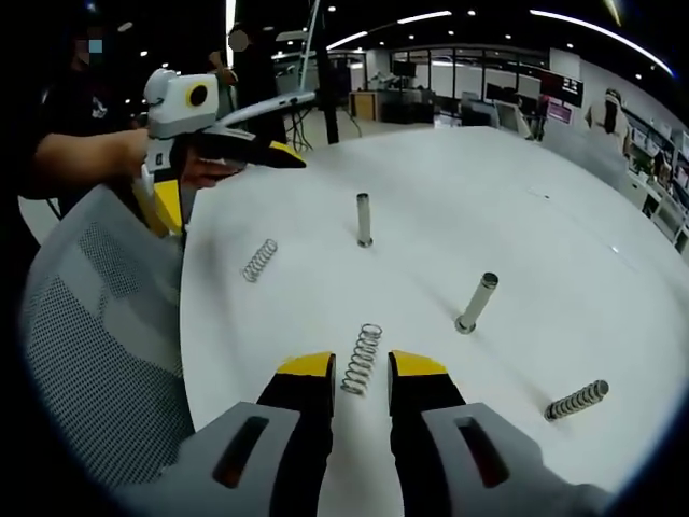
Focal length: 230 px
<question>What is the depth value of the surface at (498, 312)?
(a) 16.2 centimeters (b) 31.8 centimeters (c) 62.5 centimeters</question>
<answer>(a) 16.2 centimeters</answer>
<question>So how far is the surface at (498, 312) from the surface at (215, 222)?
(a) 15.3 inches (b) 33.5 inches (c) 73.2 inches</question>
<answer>(a) 15.3 inches</answer>
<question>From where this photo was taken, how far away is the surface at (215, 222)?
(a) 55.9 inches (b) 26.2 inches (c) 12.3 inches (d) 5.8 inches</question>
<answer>(c) 12.3 inches</answer>
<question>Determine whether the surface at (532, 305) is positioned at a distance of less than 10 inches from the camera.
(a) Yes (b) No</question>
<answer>(a) Yes</answer>
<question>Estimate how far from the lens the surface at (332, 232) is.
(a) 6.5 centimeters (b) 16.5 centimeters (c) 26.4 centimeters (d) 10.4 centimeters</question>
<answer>(c) 26.4 centimeters</answer>
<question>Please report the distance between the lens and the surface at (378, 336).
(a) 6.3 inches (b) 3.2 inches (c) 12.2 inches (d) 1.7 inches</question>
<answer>(a) 6.3 inches</answer>
